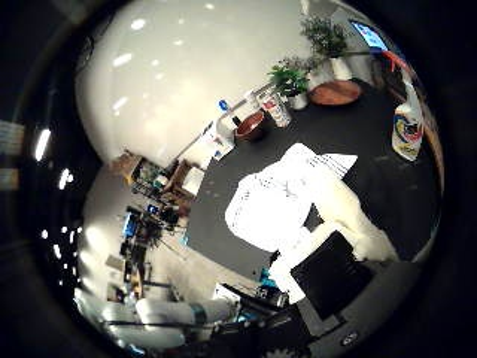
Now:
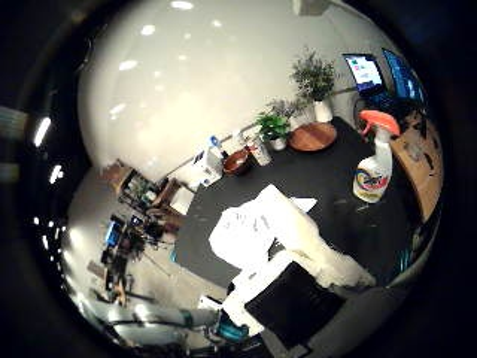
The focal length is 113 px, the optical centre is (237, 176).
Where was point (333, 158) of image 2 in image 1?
[362, 114]
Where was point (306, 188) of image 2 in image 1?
[339, 144]
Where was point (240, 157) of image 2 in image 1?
[255, 121]
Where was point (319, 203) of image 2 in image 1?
[359, 160]
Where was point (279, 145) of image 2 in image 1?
[299, 103]
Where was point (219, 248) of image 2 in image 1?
[238, 225]
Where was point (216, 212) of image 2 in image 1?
[231, 187]
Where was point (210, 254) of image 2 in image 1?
[227, 233]
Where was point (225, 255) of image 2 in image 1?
[248, 232]
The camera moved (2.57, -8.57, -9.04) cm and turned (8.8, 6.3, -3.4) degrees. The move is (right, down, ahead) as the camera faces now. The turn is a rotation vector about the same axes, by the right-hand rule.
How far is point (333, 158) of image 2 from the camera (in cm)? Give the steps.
In image 1: (362, 114)
Lens distortion: too large to triangulate
Depth ≈ 39.9 cm
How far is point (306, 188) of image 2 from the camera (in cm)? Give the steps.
In image 1: (339, 144)
Lens distortion: too large to triangulate
Depth ≈ 40.4 cm
